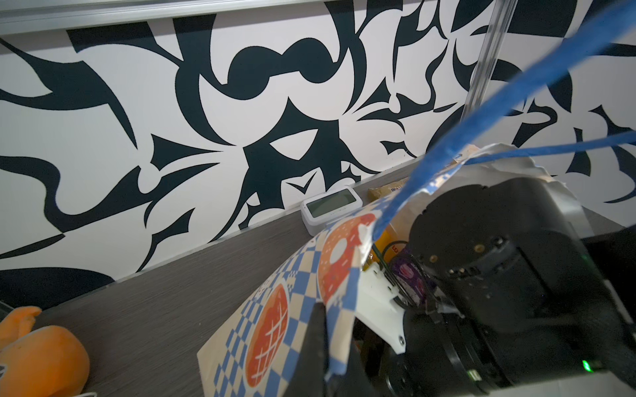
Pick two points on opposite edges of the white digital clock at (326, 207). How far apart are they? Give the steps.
Actual span: about 14.4 cm
Edge pixels: (303, 221), (354, 190)
Span in pixels = sqrt((354 - 303)^2 + (221 - 190)^2) = 60 px
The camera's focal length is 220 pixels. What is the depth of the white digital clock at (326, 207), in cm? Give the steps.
Distance from the camera = focal length * actual span / span in pixels = 220 * 14.4 / 60 = 52.8 cm
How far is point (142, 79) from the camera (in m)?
0.345
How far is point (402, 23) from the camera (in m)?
0.510
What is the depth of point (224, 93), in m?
0.408
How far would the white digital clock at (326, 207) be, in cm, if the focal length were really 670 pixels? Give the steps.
Distance from the camera = focal length * actual span / span in pixels = 670 * 14.4 / 60 = 160.8 cm
